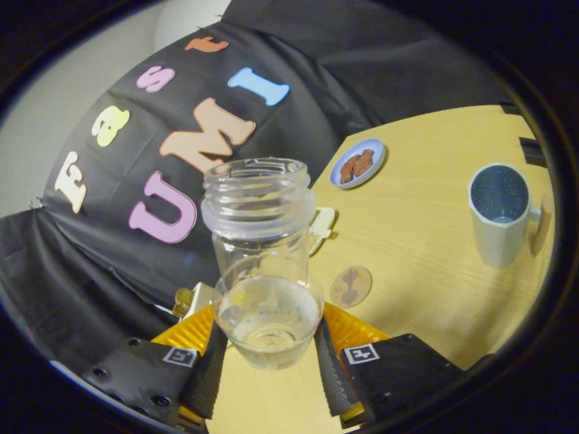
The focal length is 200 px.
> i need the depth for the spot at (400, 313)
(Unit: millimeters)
215 mm
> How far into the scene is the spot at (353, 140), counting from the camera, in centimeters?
76.2 cm
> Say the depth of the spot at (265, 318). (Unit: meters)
0.092 m
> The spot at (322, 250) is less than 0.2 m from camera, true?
Nope
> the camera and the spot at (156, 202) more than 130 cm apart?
Nope
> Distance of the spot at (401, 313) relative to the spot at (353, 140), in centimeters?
77.2 cm
